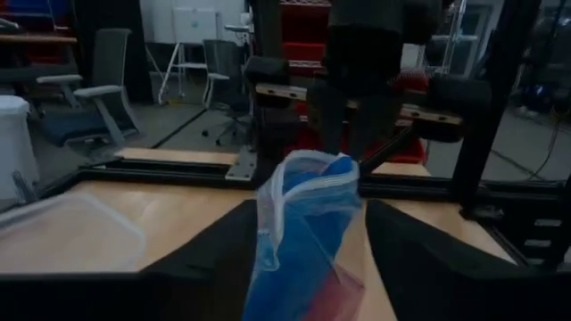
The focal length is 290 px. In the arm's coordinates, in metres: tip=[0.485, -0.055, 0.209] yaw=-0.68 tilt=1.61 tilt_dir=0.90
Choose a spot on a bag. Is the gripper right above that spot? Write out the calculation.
Bag: pixel (303, 233)
Where the gripper would land: below the image
Offset right in the image ≈ -0.002 m
Offset up in the image ≈ 0.012 m
Image right, in the arm's axes = (cos(yaw), sin(yaw)) = (cos(-0.68), sin(-0.68)) = (0.778, -0.629)
Image up, in the arm's axes = (-sin(yaw), cos(yaw)) = (0.629, 0.778)
Move = offset right · image right + offset up · image up = -0.002 · (0.778, -0.629) + 0.012 · (0.629, 0.778) = (0.006, 0.011) m
New position = tip + move = (0.485, -0.055) + (0.006, 0.011) = (0.491, -0.044) m
Length of the move = √(0.006² + 0.011²) = 0.013 m
Lined up (within 0.02 m)? 0.013 < 0.02, so yes
